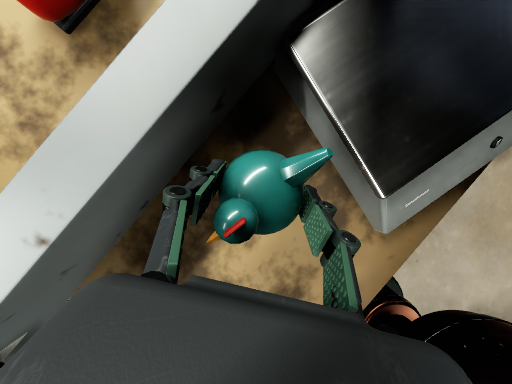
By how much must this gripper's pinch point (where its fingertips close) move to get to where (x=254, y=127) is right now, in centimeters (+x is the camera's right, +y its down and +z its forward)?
(-0.8, -11.1, 14.9)

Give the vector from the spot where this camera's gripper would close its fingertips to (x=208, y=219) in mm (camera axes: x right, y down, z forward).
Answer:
(-89, 48, 154)

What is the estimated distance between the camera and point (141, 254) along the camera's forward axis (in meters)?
0.320

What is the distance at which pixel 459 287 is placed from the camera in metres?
1.361

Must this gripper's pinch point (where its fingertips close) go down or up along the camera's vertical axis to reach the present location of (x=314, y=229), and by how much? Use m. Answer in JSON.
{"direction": "down", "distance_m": 0.028}

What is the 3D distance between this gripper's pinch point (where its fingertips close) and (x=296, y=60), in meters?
0.168

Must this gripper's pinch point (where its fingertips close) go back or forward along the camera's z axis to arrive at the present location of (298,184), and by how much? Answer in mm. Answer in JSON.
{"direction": "back", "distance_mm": 27}

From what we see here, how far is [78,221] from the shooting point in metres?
0.176

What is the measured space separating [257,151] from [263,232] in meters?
0.068

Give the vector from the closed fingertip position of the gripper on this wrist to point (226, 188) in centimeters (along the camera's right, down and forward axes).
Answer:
(-2.9, -0.2, -2.1)

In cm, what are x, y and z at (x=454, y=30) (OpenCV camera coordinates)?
(24.2, -19.7, 22.6)

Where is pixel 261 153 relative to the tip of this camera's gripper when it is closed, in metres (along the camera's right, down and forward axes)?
(-0.001, -0.031, -0.018)

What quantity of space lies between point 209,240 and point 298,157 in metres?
0.087

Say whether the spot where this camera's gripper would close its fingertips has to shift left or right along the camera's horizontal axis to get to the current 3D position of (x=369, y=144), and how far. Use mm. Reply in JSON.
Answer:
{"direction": "right", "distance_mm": 133}

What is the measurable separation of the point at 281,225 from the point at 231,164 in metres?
0.066

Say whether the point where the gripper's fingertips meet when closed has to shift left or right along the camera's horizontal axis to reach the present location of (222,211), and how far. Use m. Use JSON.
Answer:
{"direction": "left", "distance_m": 0.027}

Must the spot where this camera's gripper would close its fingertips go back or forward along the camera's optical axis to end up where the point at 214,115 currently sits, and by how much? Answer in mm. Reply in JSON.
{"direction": "forward", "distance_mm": 101}

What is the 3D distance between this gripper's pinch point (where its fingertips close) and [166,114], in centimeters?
11.3

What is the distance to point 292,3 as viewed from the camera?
0.223 m

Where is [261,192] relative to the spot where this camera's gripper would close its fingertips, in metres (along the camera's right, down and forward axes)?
(-0.001, 0.001, -0.031)
